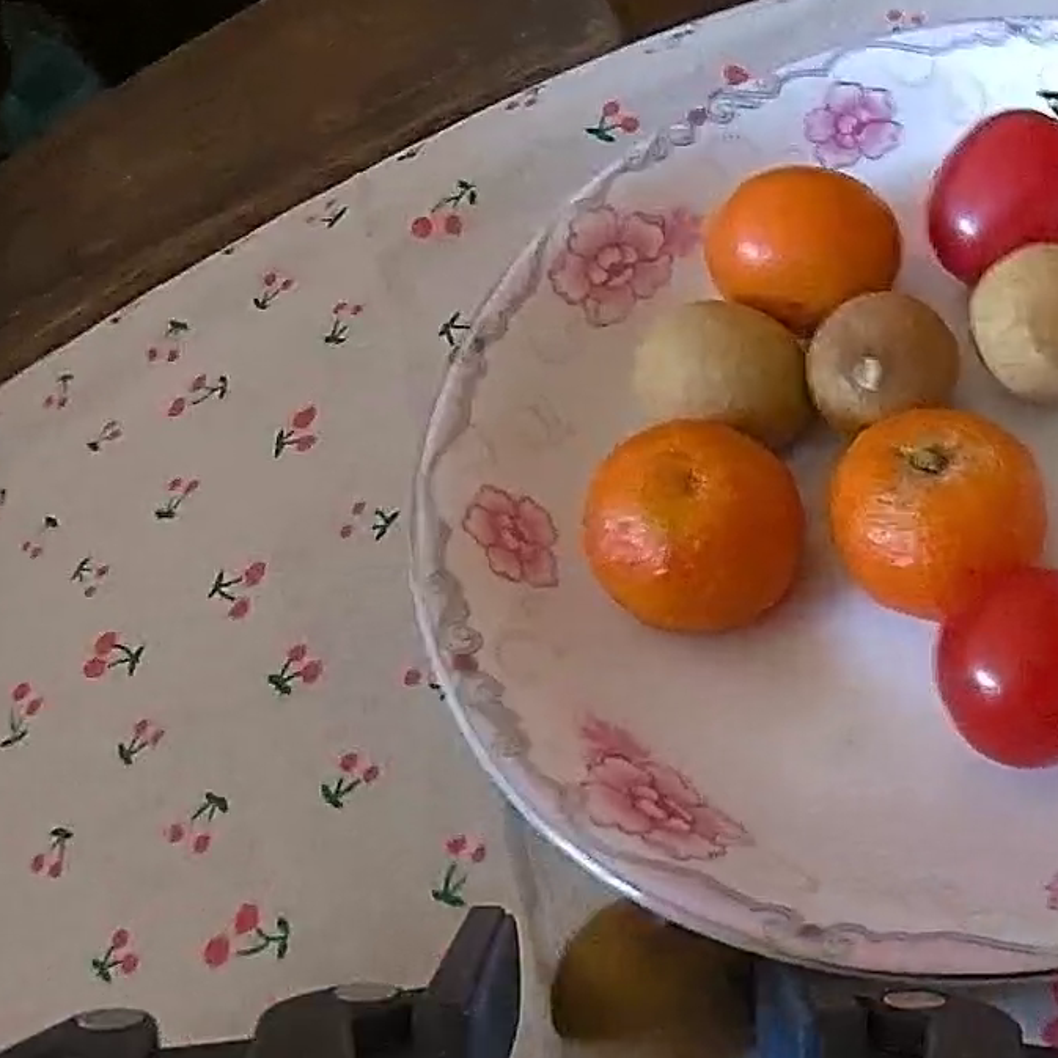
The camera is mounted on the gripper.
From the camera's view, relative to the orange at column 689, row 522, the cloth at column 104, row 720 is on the left.
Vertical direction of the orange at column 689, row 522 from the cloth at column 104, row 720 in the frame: up
